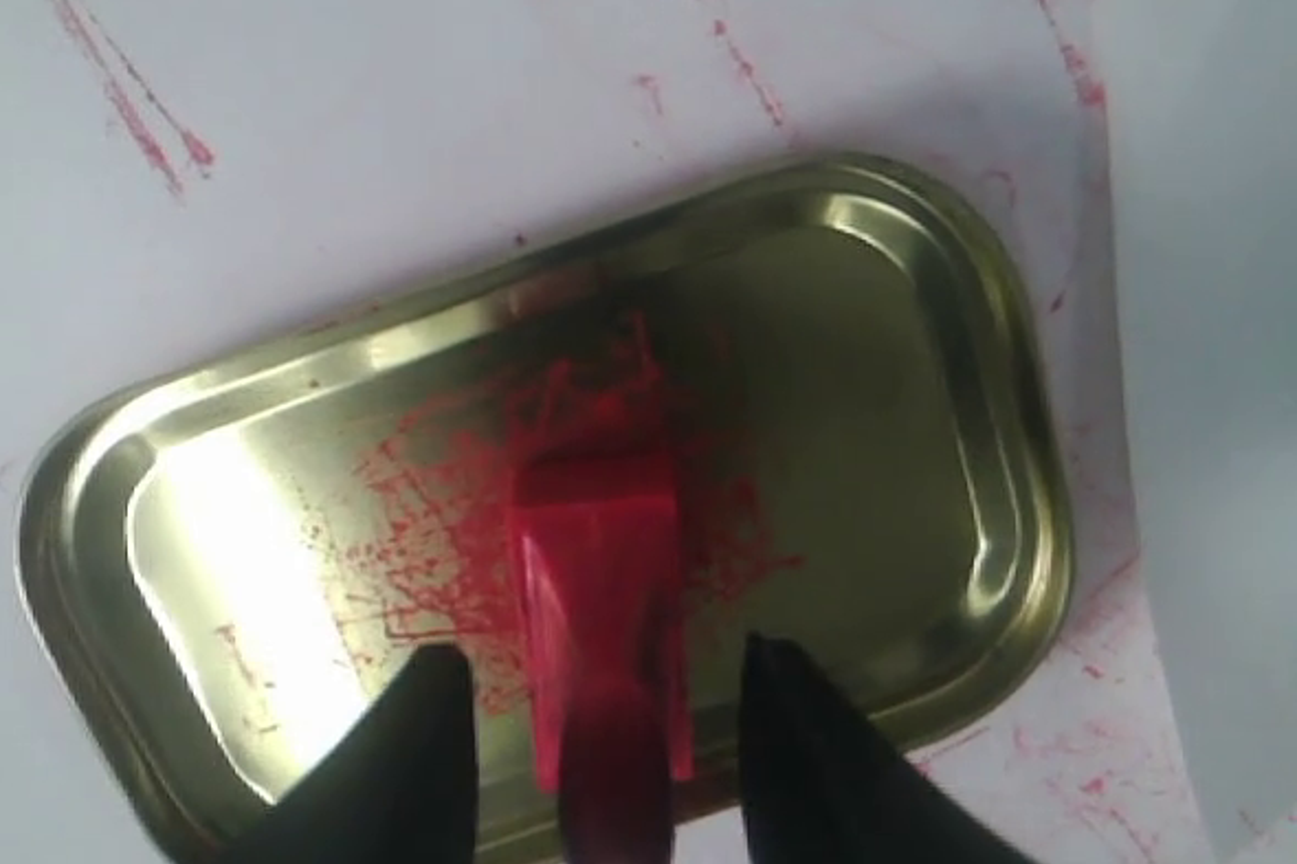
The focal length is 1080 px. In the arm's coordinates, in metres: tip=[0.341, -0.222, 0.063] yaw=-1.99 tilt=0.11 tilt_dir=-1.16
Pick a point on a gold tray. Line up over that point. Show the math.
Gold tray: at (880, 394)
Spot straight below the gripper: (606, 720)
Error right in the picture ~ 0.041 m
Error up in the picture ~ 0.028 m
Picture right, in the arm's axes = (cos(yaw), sin(yaw)) = (cos(-1.99), sin(-1.99)) = (-0.407, -0.913)
Picture up, in the arm's axes = (-sin(yaw), cos(yaw)) = (0.913, -0.407)
Move = error right * picture right + error up * picture up = 0.041 * (-0.407, -0.913) + 0.028 * (0.913, -0.407) = (0.009, -0.049) m
Target = tip + move = (0.341, -0.222) + (0.009, -0.049) = (0.350, -0.271) m
Distance to move = sqrt(0.009**2 + (-0.049)**2) = 0.050 m
Lined up already (within 0.02 m)? 0.050 >= 0.02, so no
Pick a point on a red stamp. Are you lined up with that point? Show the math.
Red stamp: at (594, 548)
Spot straight below the gripper: (606, 720)
Error right in the picture ~ 0.000 m
Error up in the picture ~ 0.014 m
Picture right, in the arm's axes = (cos(yaw), sin(yaw)) = (cos(-1.99), sin(-1.99)) = (-0.407, -0.913)
Picture up, in the arm's axes = (-sin(yaw), cos(yaw)) = (0.913, -0.407)
Move = error right * picture right + error up * picture up = 0.000 * (-0.407, -0.913) + 0.014 * (0.913, -0.407) = (0.013, -0.006) m
Target = tip + move = (0.341, -0.222) + (0.013, -0.006) = (0.354, -0.228) m
Distance to move = sqrt(0.013**2 + (-0.006)**2) = 0.014 m
Lined up (within 0.02 m)? 0.014 < 0.02, so yes
